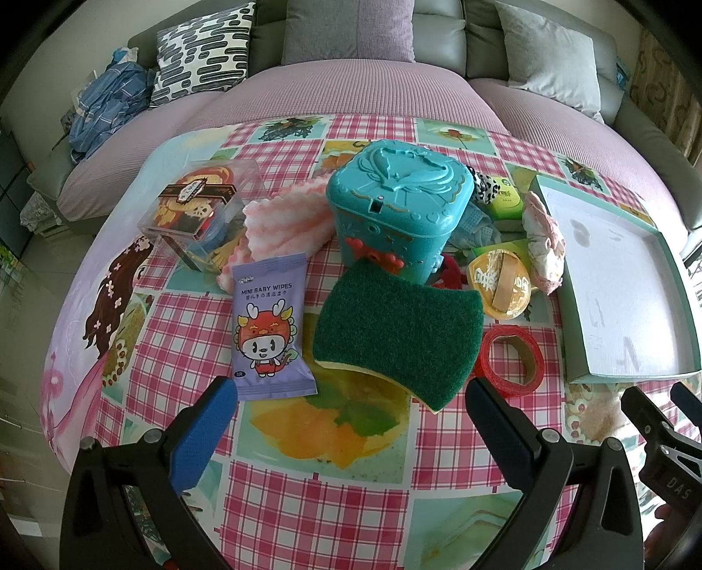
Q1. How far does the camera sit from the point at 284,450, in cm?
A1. Around 15.5 centimeters.

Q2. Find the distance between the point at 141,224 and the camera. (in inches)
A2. Around 7.4 inches.

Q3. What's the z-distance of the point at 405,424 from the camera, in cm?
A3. Around 16.0 centimeters.

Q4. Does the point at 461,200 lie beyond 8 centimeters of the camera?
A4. Yes.

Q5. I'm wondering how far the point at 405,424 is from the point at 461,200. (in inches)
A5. Around 5.6 inches.

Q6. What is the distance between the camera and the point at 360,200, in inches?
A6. Around 5.5 inches.

